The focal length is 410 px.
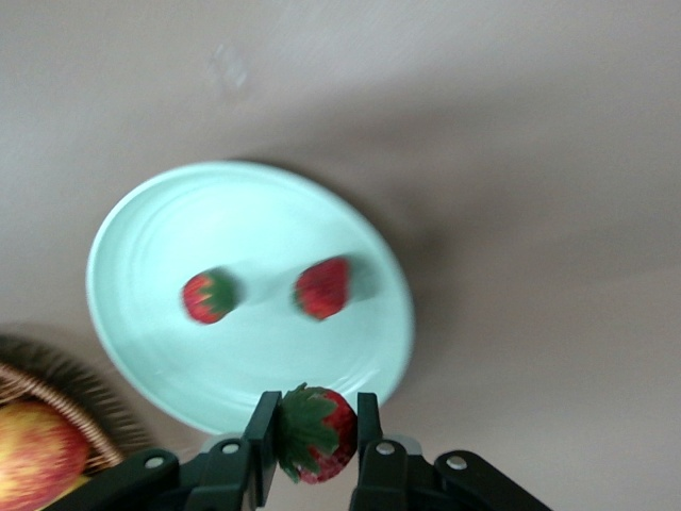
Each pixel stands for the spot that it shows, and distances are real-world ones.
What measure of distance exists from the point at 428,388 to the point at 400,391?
0.02 metres

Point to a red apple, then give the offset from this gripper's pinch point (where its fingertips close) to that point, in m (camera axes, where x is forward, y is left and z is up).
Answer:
[32, 452], offset (0.111, 0.199, -0.067)

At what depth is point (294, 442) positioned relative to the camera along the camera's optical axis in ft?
0.47

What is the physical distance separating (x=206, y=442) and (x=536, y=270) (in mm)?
283

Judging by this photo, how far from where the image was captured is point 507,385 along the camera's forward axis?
0.28 meters

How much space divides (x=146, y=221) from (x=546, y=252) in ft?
0.77

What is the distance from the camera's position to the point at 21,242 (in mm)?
277

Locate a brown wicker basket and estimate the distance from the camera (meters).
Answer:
[64,383], 0.325 meters

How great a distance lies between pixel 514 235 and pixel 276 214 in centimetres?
13.8

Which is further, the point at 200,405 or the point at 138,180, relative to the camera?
the point at 200,405

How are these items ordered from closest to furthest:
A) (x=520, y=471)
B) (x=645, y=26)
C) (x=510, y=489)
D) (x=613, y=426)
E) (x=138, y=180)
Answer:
(x=510, y=489) < (x=645, y=26) < (x=138, y=180) < (x=613, y=426) < (x=520, y=471)

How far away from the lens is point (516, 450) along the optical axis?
302 mm

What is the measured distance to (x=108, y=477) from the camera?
0.10m

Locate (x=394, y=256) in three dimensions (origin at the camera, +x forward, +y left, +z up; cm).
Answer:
(25.0, -3.0, 0.2)

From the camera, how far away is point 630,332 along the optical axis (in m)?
0.25

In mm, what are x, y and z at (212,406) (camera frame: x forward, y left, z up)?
(297, 95, -106)

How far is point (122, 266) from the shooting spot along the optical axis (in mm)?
254

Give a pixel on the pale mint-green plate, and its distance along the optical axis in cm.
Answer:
[149,235], 25.1 cm

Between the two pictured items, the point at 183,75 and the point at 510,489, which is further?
the point at 183,75

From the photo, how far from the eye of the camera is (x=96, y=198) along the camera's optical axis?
257 mm
